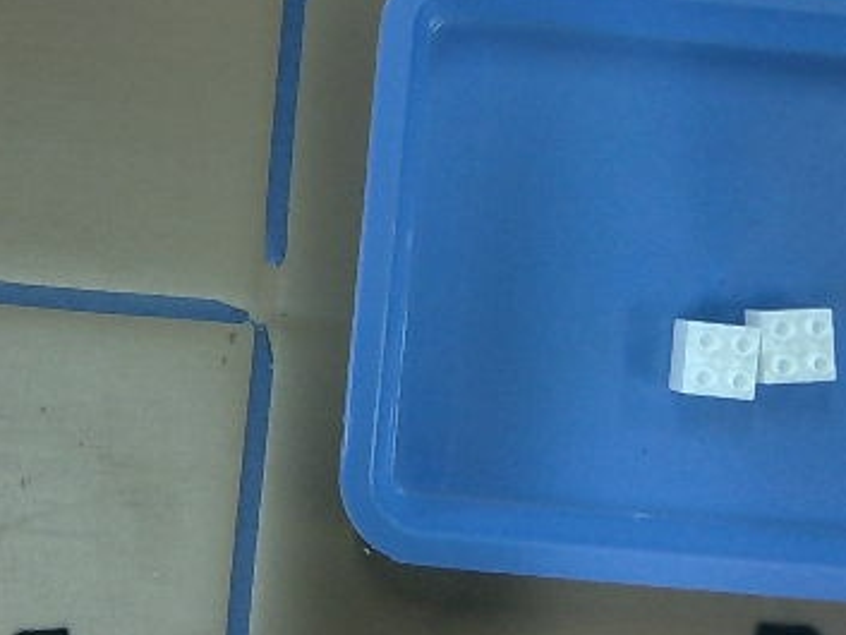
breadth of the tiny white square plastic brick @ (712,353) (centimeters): 3.6
